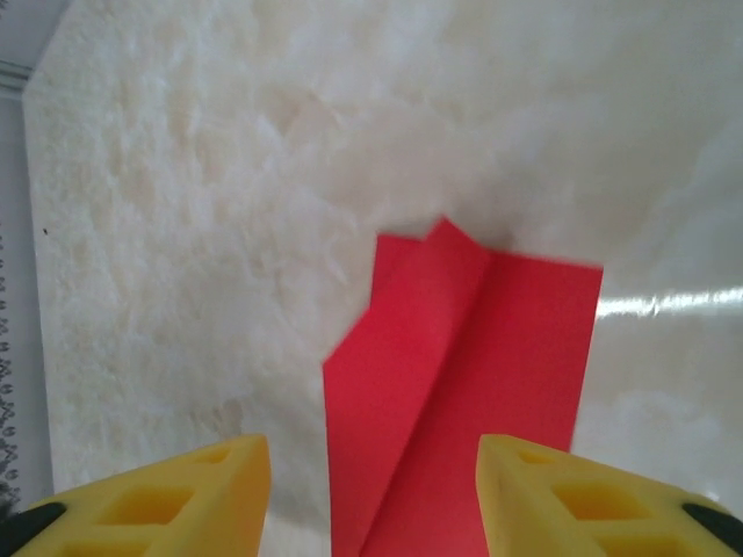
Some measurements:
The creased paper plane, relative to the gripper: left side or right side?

Right.

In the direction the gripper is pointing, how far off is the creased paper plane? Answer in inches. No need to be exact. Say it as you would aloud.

Three inches.

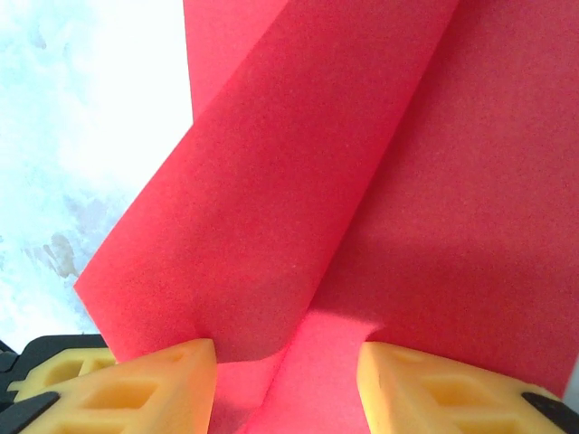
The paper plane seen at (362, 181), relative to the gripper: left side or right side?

Right.

